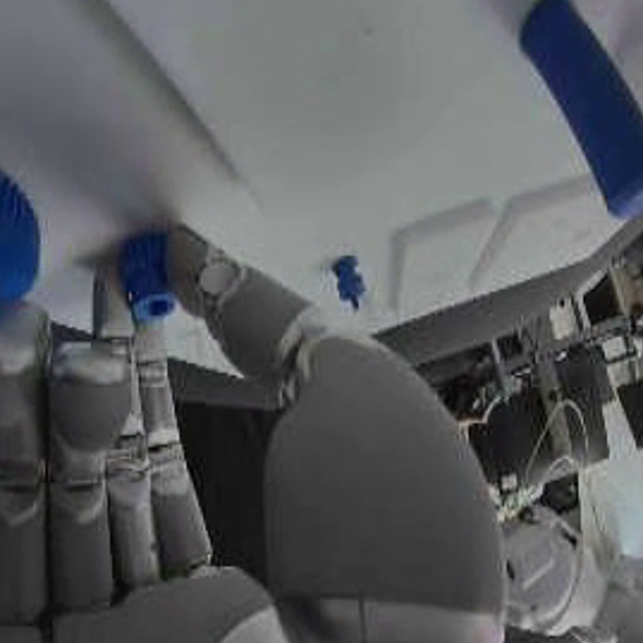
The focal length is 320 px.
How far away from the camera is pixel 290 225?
5.10 inches

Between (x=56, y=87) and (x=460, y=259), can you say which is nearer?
(x=56, y=87)

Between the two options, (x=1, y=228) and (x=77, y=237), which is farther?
(x=77, y=237)

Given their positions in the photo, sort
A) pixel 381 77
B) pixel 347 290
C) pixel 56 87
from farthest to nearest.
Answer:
pixel 347 290, pixel 381 77, pixel 56 87

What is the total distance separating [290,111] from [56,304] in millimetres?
119

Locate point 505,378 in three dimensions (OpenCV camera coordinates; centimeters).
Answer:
(70.1, 14.3, 115.2)

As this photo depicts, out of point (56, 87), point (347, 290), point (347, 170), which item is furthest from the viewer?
point (347, 290)

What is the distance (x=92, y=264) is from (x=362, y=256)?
128 mm

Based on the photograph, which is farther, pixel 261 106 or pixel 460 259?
pixel 460 259

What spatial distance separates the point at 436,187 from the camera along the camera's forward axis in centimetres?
13.4

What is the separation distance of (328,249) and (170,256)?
78mm

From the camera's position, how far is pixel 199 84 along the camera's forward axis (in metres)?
0.055

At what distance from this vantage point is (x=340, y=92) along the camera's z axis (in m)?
0.074

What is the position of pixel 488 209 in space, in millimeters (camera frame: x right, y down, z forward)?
(85, -46, 156)

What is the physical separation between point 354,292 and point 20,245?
14.2cm

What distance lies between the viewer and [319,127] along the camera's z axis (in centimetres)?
8.3

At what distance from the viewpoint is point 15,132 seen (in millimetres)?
49

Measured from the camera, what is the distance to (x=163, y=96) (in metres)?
0.064

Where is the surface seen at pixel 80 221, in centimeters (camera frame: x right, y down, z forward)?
(-7.4, -2.9, 8.2)

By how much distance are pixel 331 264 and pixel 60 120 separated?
132 mm

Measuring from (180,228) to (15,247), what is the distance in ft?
0.178

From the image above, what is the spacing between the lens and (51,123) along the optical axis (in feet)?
0.174

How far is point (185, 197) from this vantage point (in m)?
0.095
